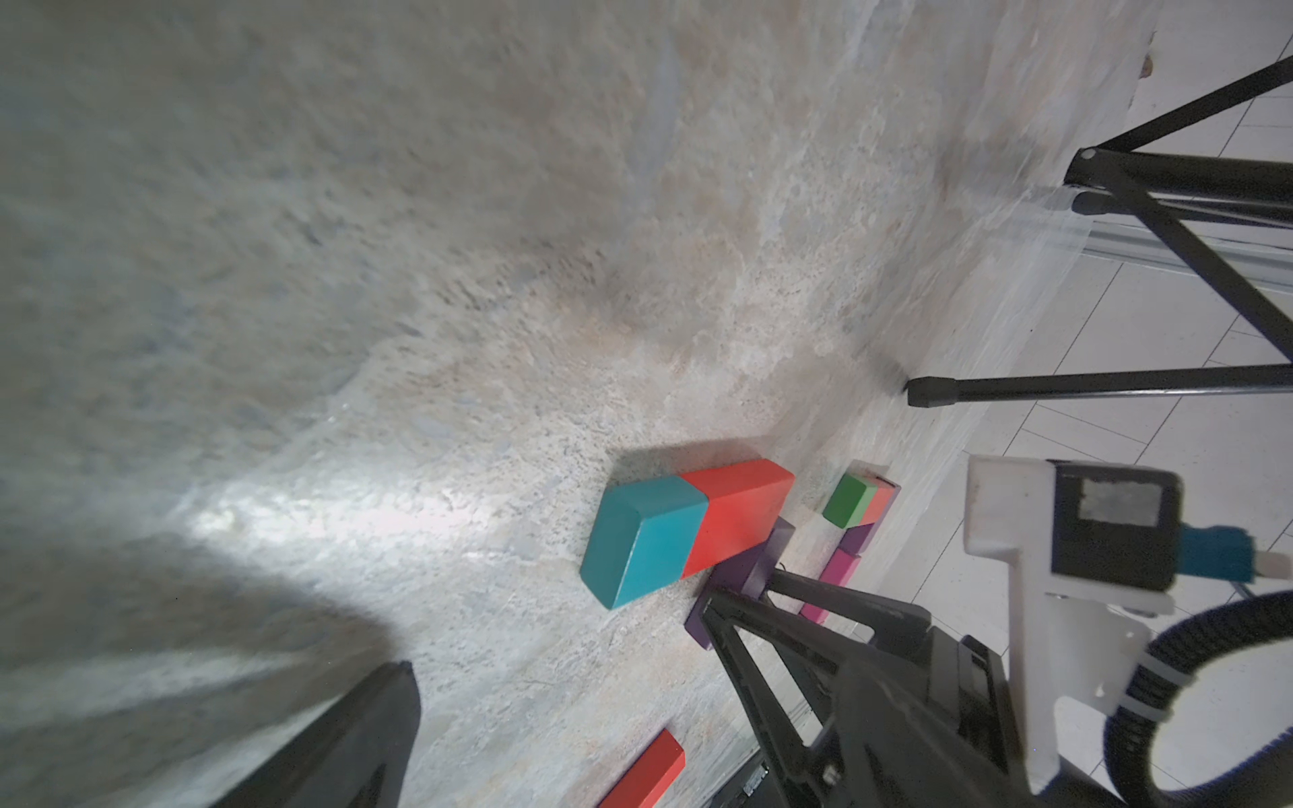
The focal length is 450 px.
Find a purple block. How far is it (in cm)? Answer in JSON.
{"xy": [743, 574], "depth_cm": 19.0}
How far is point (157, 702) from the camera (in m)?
0.068
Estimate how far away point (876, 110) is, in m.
0.130
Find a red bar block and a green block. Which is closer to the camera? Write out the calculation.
Red bar block: pixel (648, 778), depth ≈ 23.7 cm
Green block: pixel (855, 492), depth ≈ 27.3 cm
Depths: 23.7 < 27.3
Closer: red bar block
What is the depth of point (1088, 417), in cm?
61.4
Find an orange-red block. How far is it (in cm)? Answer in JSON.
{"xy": [747, 489], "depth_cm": 14.8}
